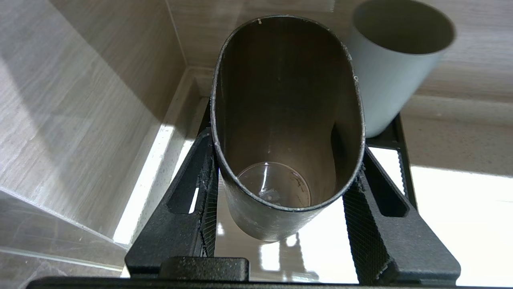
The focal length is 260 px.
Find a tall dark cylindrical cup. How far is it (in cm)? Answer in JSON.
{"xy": [401, 33], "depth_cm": 22.7}
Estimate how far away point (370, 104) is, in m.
0.236
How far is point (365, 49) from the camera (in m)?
0.194
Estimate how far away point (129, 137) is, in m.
0.251
